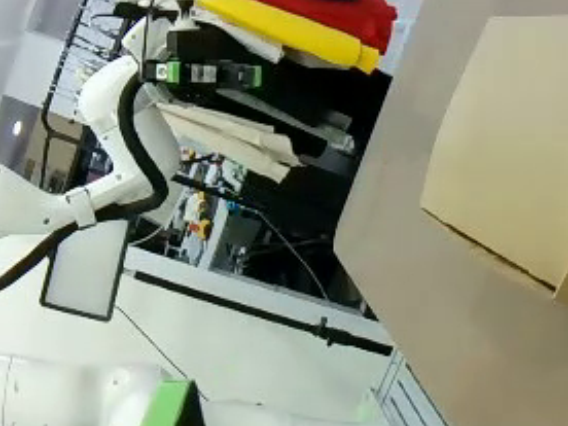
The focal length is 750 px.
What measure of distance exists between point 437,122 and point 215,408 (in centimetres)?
47.5

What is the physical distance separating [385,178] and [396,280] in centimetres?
19.0

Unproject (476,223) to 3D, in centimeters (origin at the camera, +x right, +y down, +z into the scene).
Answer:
(14.1, 0.8, 53.6)

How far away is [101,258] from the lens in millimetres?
1256

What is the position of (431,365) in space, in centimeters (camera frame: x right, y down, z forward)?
(14.3, 15.2, 71.9)

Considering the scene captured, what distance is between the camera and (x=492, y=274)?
2.167ft

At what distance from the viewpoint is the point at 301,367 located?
2074 mm

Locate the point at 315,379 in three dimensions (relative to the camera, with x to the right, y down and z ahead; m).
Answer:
(0.083, 0.470, 2.072)

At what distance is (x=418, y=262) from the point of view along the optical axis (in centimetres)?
82.3

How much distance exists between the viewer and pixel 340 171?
3100 millimetres

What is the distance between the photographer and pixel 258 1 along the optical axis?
6.359 ft

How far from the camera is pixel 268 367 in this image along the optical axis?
2054 millimetres

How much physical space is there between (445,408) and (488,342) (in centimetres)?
8.0

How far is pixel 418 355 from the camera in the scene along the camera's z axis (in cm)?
75.3

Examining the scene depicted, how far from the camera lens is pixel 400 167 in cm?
96.8

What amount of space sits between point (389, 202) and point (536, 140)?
0.491m
